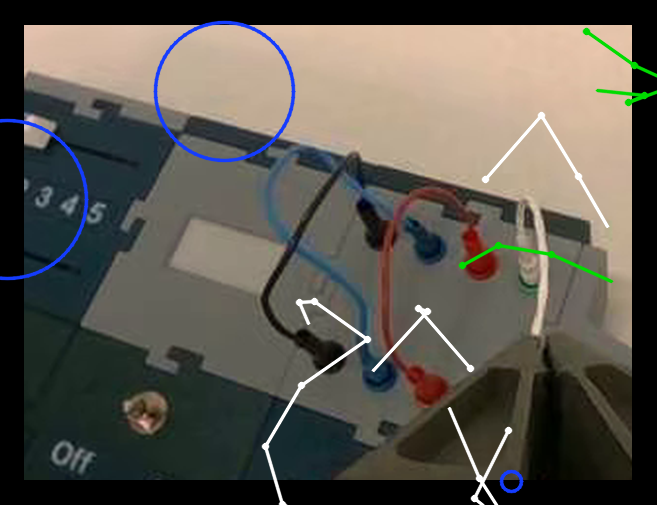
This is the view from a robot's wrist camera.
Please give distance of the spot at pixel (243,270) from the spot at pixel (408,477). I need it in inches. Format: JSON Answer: {"answer_in": 11.5}
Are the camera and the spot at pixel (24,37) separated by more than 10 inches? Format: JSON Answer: {"answer": true}
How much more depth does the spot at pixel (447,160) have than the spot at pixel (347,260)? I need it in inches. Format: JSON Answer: {"answer_in": 3.9}
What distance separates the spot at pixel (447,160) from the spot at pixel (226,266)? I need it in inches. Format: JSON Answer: {"answer_in": 5.8}
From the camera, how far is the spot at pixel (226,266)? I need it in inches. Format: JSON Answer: {"answer_in": 14.9}
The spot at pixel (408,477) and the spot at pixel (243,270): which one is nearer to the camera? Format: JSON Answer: {"answer": "spot at pixel (408,477)"}
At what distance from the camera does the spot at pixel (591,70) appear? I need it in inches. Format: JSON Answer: {"answer_in": 17.7}
